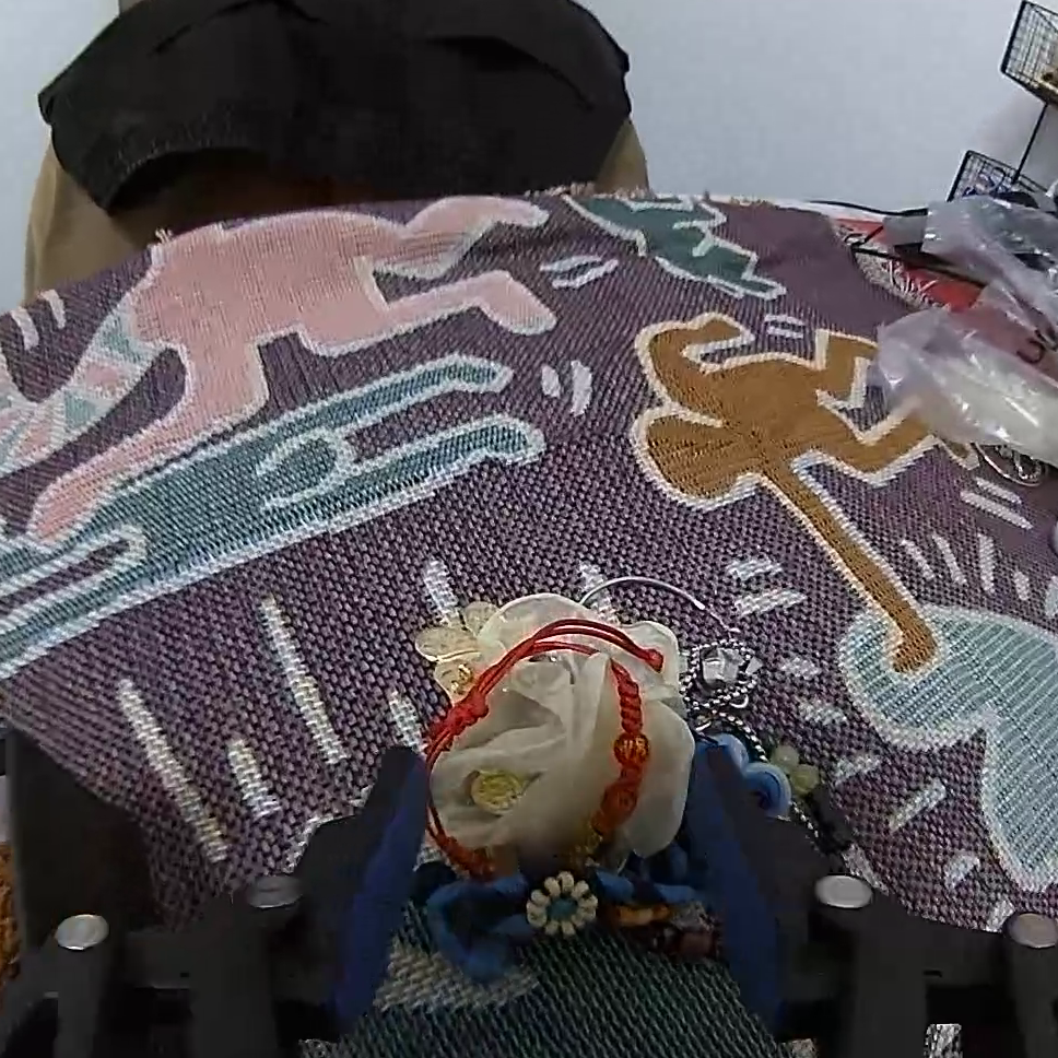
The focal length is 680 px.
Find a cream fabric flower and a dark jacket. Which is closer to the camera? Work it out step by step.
Cream fabric flower: at (560, 757), depth ≈ 13.0 cm
Dark jacket: at (341, 69), depth ≈ 37.7 cm
Compare the depths: 13.0 < 37.7
Answer: cream fabric flower
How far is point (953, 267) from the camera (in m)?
0.30
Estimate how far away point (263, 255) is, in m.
0.27
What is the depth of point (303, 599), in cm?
18.5
